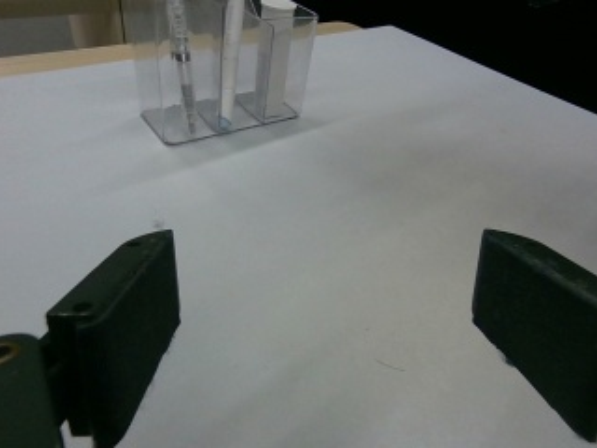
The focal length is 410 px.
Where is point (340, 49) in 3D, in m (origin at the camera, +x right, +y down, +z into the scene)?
(0.054, -0.226, 0.523)

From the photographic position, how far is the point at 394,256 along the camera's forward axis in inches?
9.78

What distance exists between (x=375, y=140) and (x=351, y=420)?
0.245 m

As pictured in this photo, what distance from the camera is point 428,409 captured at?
7.01 inches

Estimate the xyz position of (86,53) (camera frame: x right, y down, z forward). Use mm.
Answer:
(-239, -193, 453)

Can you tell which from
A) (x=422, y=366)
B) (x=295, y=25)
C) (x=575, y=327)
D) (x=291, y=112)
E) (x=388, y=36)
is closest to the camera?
(x=575, y=327)

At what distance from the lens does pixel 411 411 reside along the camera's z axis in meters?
0.176

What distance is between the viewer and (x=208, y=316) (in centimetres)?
19.7

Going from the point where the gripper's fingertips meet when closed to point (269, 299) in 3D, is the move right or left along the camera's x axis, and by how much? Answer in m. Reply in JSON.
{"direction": "left", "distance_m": 0.023}

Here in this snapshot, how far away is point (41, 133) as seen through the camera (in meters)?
0.289

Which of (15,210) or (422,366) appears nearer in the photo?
(422,366)

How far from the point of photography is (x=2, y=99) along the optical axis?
12.39 inches

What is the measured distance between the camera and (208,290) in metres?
0.208

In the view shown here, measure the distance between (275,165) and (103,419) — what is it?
0.252m

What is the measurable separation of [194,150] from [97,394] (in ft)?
0.851

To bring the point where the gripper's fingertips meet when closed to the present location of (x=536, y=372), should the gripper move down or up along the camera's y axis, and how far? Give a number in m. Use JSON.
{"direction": "down", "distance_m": 0.023}

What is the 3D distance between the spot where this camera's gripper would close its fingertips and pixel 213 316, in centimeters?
10.4

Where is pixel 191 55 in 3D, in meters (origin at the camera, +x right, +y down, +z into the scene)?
(-0.070, -0.111, 0.264)

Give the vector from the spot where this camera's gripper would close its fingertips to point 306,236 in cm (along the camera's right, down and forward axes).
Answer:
(-0.3, 0.0, 13.6)

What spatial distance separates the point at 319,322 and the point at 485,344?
0.087 metres

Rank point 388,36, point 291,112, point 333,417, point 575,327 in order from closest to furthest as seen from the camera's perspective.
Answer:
point 575,327, point 333,417, point 291,112, point 388,36

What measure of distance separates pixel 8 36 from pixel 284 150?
7.006 ft

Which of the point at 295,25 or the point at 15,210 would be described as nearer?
the point at 15,210

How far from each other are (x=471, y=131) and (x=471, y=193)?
110mm

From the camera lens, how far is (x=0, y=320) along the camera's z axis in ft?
0.584

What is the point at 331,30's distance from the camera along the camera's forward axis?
24.79 inches

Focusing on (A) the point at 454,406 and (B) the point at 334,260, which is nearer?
(A) the point at 454,406
